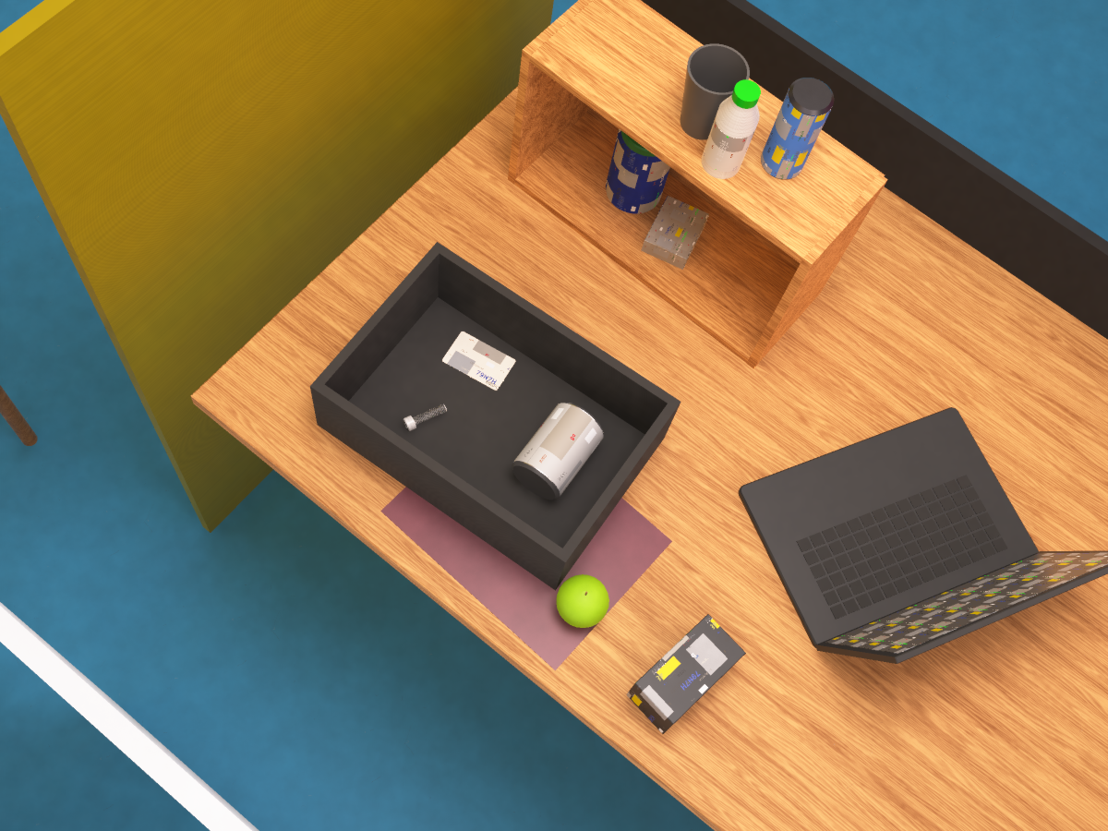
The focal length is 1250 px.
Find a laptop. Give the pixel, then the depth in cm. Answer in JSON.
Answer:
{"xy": [904, 543], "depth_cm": 164.4}

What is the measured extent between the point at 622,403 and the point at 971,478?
48.7 cm

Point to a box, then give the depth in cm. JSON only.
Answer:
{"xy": [675, 232], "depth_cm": 176.7}

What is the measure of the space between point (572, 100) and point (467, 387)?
44.8cm

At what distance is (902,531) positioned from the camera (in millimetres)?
1649

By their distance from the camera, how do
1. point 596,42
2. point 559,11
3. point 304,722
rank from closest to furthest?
point 596,42, point 304,722, point 559,11

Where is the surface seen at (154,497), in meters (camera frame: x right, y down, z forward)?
(-0.758, 0.155, 2.378)

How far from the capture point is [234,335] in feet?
6.26

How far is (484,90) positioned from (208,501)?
87.7cm

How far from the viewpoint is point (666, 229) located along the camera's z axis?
5.798 ft

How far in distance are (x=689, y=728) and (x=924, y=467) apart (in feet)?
1.59

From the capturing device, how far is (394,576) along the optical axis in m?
2.36

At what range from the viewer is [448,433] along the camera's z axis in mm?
1652

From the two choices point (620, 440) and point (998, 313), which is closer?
point (620, 440)

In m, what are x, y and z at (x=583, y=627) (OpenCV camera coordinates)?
(0.036, 0.260, 1.538)

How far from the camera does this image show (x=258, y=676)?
226.3cm

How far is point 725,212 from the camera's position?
1817mm

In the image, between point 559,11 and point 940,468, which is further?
point 559,11

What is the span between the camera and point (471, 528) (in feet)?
5.22
